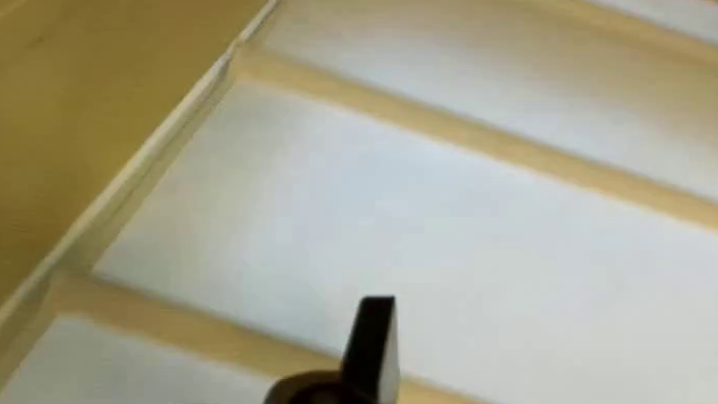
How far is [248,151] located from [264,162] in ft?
0.05

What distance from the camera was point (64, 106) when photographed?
519 millimetres

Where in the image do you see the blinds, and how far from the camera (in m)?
[539, 246], 0.475 m

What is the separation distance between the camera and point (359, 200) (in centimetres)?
48.6

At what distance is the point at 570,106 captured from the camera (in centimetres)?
59.1

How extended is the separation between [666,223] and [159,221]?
331 millimetres

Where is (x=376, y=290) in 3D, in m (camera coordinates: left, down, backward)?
(-0.011, 0.051, -0.436)

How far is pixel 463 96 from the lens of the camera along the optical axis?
1.915ft

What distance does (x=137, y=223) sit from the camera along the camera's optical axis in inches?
17.96

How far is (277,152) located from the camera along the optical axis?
51.0 cm

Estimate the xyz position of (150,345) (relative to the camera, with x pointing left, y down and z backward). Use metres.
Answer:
(0.103, 0.073, -0.397)

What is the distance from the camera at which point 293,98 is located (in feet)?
1.81

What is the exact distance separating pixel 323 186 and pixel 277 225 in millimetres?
46

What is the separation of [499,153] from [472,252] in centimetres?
9.9

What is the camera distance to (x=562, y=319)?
434mm

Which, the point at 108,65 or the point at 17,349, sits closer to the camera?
the point at 17,349

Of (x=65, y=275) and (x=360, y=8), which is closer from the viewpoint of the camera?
(x=65, y=275)
